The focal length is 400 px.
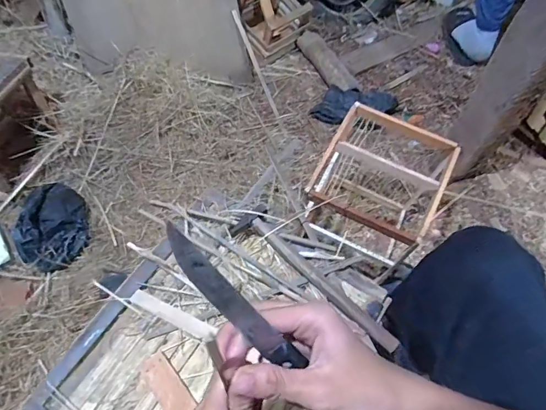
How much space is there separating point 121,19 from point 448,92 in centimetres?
102.0

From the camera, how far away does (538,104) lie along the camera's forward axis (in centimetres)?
98.7

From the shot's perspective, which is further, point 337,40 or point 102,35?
point 337,40

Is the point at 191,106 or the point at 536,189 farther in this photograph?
the point at 191,106

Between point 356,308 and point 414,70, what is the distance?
106.8 cm

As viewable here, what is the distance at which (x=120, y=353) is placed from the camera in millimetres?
541

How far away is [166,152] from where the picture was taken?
1148 mm

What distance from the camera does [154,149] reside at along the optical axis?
114.8 cm

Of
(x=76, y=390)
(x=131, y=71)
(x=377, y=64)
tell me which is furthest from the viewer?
(x=377, y=64)

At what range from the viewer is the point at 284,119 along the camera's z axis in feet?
4.097

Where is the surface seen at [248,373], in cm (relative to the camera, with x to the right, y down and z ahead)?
(-1.6, 10.6, 25.1)

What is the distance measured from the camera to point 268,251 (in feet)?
2.036

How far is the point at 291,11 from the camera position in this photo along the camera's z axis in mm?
1400

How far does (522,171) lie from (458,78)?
40.0 cm

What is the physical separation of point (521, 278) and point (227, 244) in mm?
385

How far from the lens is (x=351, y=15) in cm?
148.4

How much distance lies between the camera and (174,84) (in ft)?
3.921

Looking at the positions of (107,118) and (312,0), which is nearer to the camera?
(107,118)

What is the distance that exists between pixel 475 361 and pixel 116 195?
93.7 cm

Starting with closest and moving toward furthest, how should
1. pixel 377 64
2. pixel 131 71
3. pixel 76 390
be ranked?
pixel 76 390, pixel 131 71, pixel 377 64

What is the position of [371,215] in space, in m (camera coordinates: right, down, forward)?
(0.257, 0.027, 1.037)

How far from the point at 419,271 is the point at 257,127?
2.670ft

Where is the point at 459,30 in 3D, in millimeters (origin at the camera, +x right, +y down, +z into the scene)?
(629, -588, 1340)
